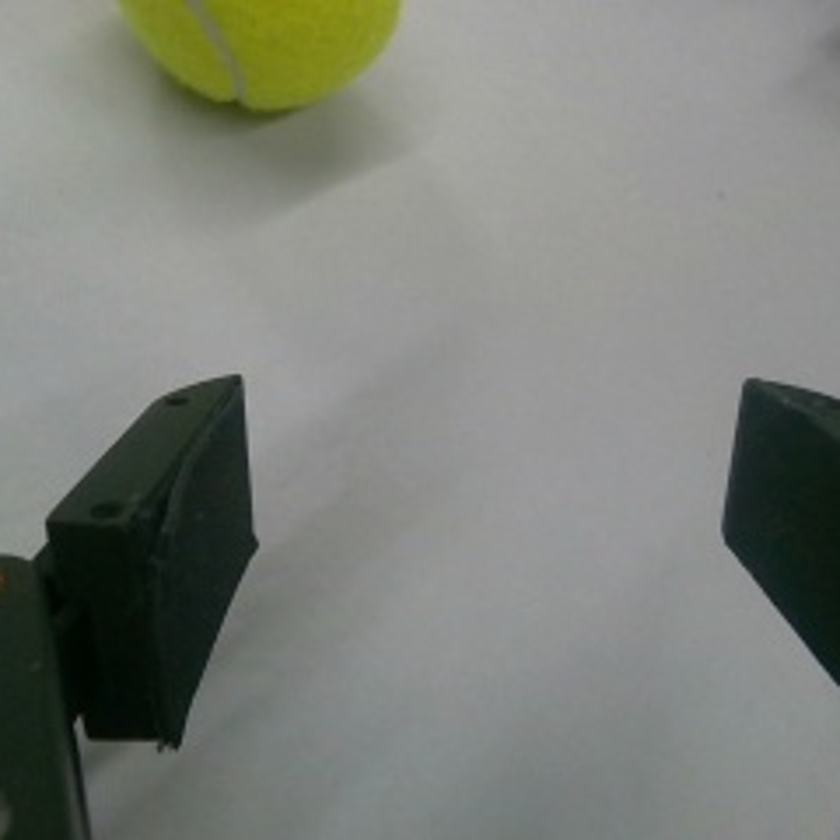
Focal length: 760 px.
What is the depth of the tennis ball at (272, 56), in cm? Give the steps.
Physical size: about 4.7 cm
Endpoints: (155, 56), (372, 56)
Size in the image = 372 - 155 = 217 px
Depth = focal length * physical size / size in the image = 760 * 4.7 / 217 = 16.5 cm
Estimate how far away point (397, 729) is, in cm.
13.7
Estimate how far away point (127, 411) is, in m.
0.146
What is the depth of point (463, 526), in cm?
16.0
